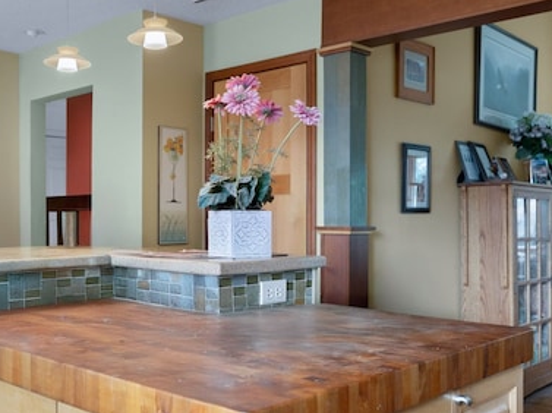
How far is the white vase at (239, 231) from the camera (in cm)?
214.3
